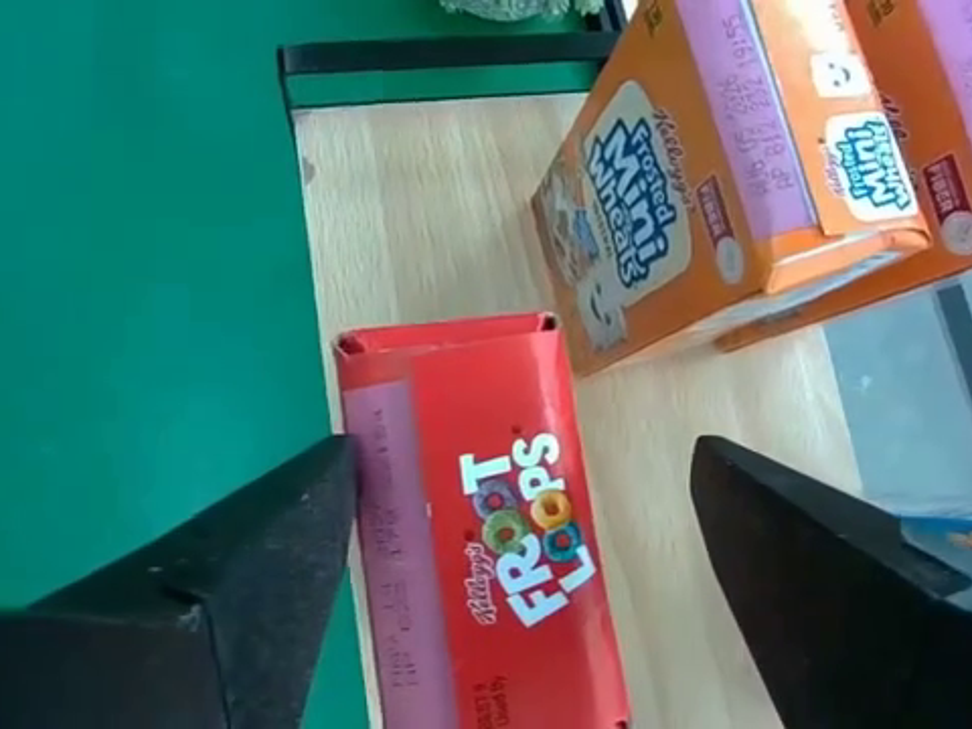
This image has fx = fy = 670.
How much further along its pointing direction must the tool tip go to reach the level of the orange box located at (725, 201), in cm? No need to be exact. Around 4 centimetres.
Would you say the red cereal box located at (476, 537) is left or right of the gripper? Left.
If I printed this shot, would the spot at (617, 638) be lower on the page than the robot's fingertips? Yes.
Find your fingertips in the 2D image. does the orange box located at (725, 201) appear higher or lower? Higher.
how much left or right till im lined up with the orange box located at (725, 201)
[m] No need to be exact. Right 0.04 metres.
